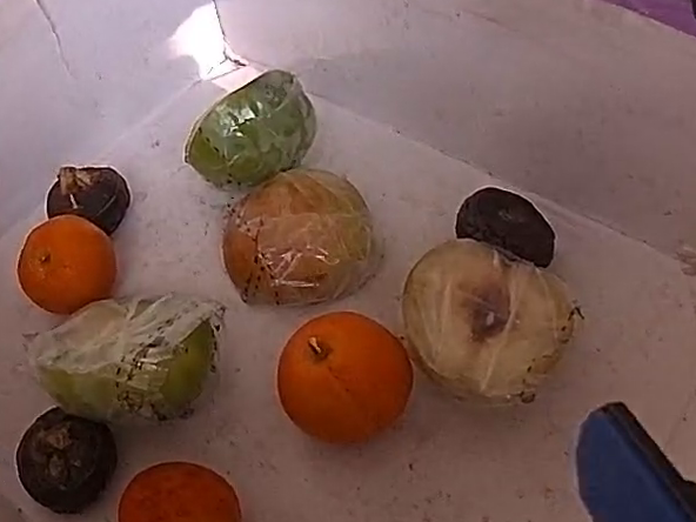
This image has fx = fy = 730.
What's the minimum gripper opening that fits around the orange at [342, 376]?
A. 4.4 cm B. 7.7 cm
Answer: A. 4.4 cm
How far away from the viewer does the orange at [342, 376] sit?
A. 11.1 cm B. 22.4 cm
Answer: B. 22.4 cm
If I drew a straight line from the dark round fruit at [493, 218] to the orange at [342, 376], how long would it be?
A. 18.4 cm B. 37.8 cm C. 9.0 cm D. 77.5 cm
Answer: C. 9.0 cm
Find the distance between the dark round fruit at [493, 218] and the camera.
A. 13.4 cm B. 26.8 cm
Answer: B. 26.8 cm
